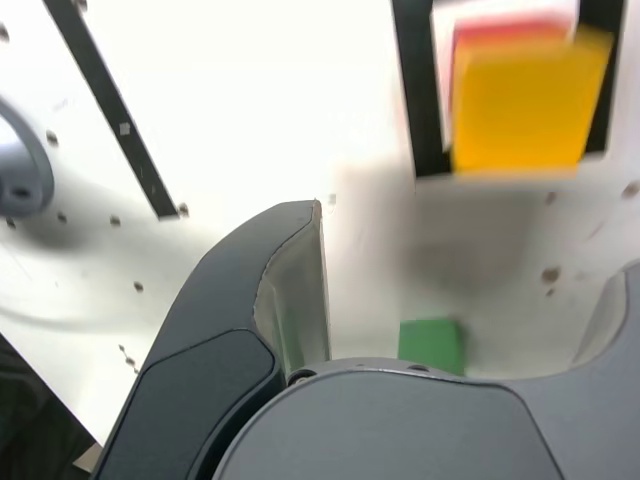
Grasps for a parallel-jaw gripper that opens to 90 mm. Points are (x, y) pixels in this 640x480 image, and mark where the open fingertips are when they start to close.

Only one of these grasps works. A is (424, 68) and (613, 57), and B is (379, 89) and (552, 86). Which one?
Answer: A

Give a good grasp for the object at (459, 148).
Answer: [[424, 101], [600, 92]]

